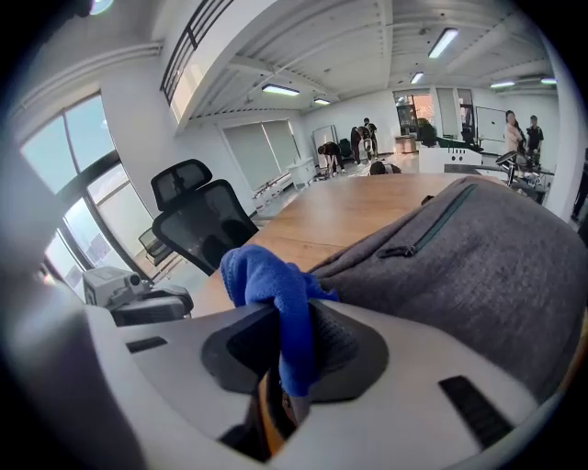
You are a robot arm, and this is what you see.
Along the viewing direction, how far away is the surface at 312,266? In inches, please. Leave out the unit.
12.0

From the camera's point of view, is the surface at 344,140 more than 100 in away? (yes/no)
Yes.

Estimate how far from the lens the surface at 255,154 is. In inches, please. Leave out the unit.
158.2

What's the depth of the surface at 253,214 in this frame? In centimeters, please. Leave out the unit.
395.8

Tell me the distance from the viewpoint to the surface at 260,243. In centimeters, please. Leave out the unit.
46.5

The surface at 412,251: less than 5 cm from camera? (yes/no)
No.

